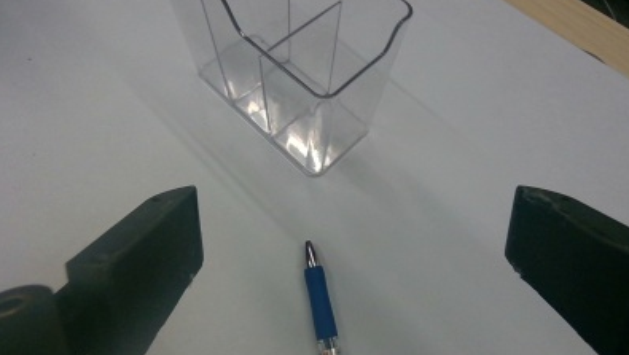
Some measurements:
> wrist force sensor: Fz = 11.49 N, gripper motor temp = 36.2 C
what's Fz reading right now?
11.49 N
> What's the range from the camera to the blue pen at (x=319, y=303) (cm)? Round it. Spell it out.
Nineteen centimetres.
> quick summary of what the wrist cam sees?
A blue pen lies between two dark gripper fingers on a white surface, with a clear divided container just beyond it.
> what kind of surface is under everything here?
A plain white tabletop
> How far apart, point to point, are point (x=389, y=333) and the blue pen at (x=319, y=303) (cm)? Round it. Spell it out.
Four centimetres.
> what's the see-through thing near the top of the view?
It's a clear plastic organizer with divided compartments, like a pen holder.
